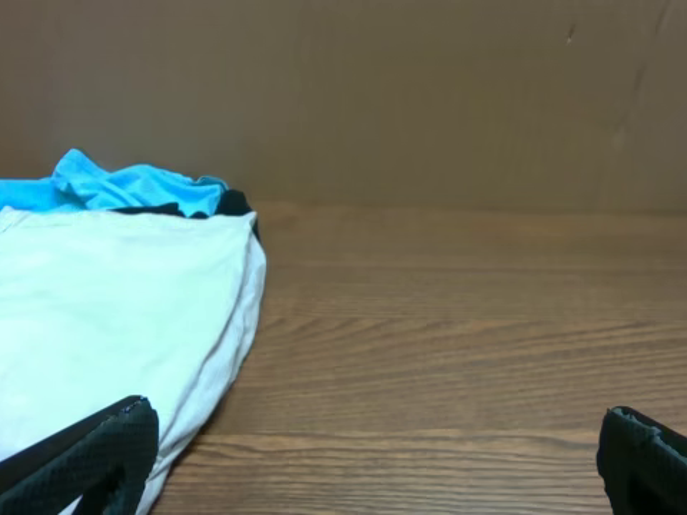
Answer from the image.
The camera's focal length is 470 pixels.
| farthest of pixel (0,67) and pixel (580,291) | pixel (0,67) |
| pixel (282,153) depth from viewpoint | 585 mm |
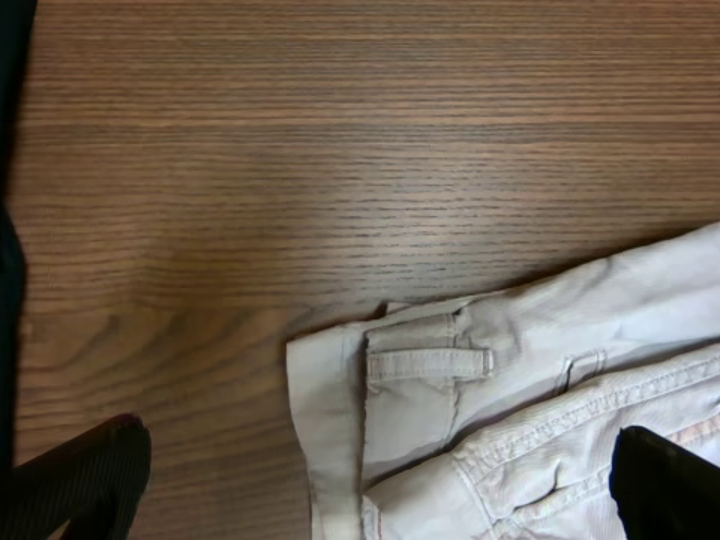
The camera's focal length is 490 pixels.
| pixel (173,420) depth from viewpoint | 243 mm |
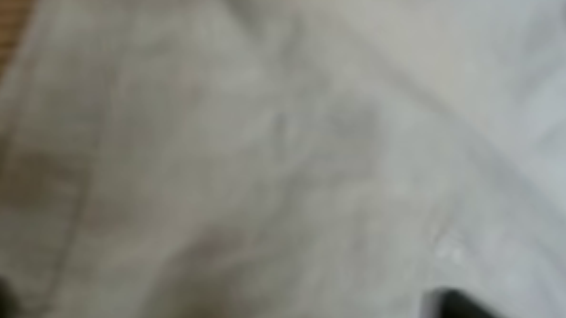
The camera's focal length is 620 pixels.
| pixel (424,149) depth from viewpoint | 223 mm |
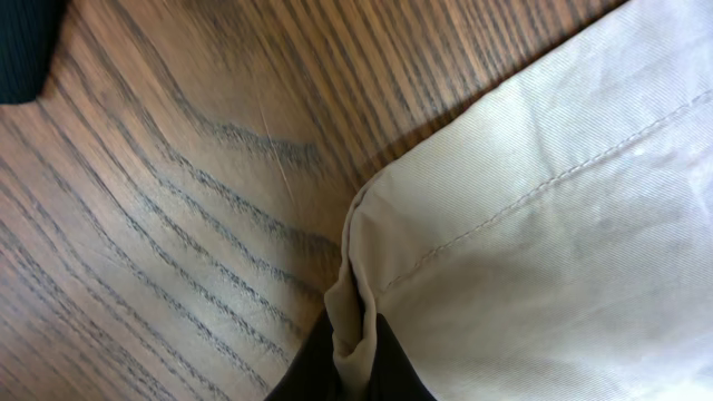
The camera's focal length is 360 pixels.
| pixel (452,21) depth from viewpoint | 83 mm |
